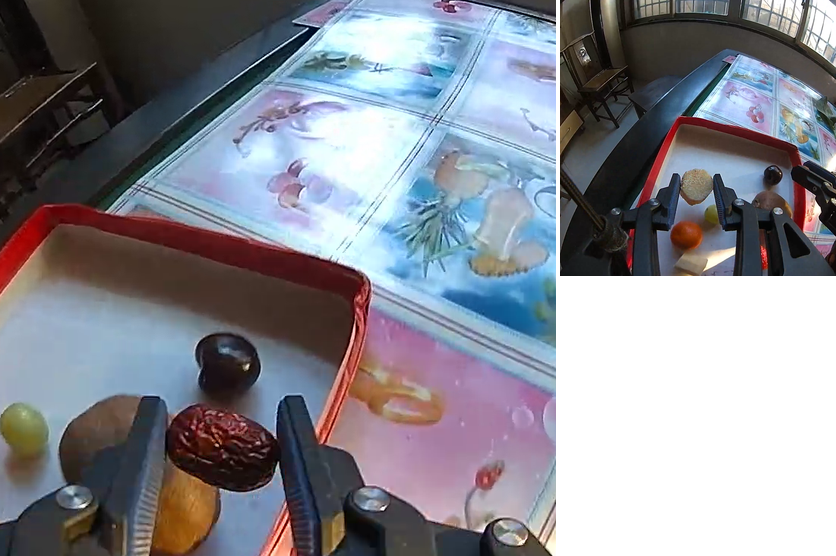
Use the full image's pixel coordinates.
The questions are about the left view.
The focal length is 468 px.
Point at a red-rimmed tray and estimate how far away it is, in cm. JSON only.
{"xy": [194, 243], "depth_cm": 22.1}
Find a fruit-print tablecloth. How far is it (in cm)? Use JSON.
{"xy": [528, 175], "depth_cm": 22.1}
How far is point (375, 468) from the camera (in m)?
0.157
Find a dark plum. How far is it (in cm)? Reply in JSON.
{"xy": [229, 365], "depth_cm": 17.6}
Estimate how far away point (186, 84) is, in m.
0.378
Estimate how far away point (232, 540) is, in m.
0.151
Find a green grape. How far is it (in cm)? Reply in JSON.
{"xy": [23, 429], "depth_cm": 18.2}
